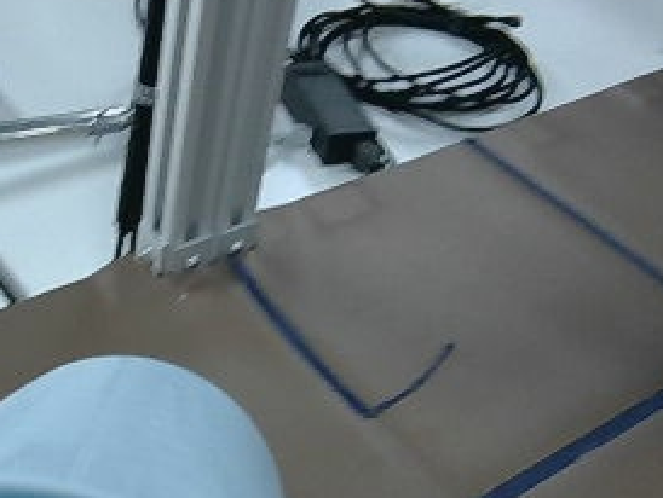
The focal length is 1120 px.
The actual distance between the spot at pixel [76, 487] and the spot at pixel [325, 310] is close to 55.0 centimeters.
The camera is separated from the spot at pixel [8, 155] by 86.9 centimeters.
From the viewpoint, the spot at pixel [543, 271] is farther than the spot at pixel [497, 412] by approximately 11.8 centimeters.
